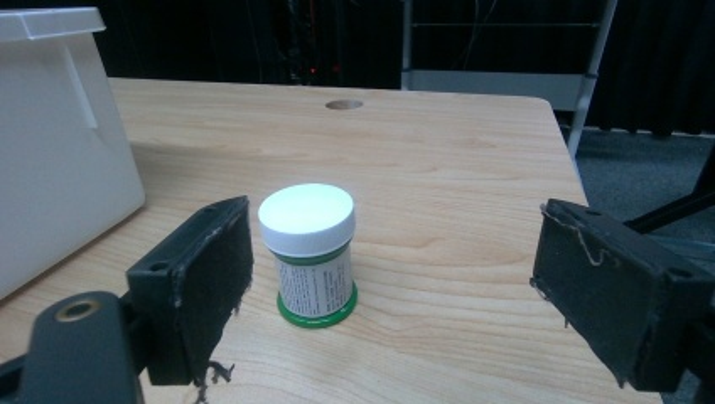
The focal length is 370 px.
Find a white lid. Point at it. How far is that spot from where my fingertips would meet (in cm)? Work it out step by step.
Where the fingertips would meet: at (385, 223), depth ≈ 11.2 cm
White lid: at (306, 214), depth ≈ 15.1 cm
Ahead = object depth − fingertip depth = 15.1 − 11.2 = 3.9 cm
Right of the fingertips ≈ -3.0 cm
Down from the fingertips ≈ -0.1 cm
Total distance = √(ahead² + right² + down²) = √(3.9² + (-3.0)² + (-0.1)²) = 4.9 cm
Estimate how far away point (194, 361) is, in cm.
6.6
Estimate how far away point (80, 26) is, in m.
0.19
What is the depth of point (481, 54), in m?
1.88
